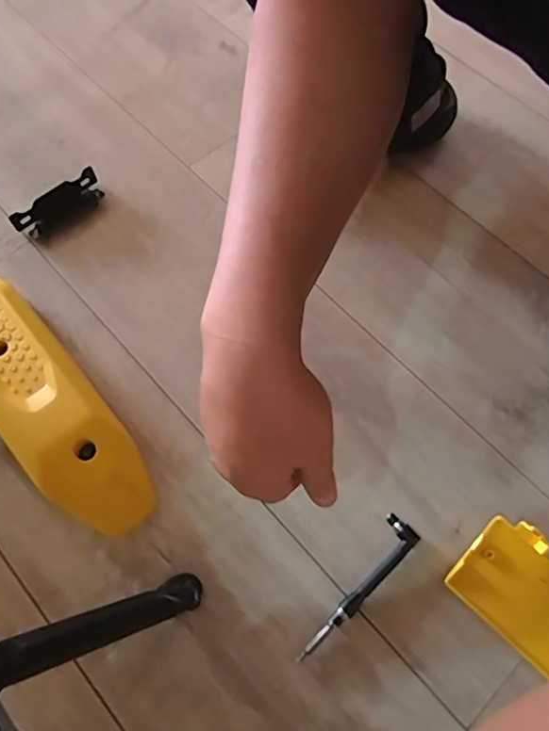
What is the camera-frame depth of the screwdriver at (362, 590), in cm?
45.6
